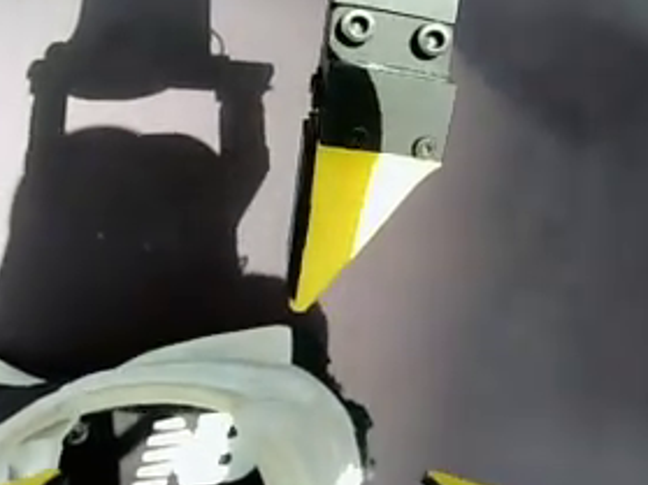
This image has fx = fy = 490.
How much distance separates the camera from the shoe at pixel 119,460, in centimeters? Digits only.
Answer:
17.1
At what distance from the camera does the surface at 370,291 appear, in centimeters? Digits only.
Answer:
23.4
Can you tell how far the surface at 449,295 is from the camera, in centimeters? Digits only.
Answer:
23.8
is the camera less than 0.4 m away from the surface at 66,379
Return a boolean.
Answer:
true
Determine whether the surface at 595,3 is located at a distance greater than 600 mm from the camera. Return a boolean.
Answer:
false
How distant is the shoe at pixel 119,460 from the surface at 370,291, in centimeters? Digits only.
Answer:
13.7
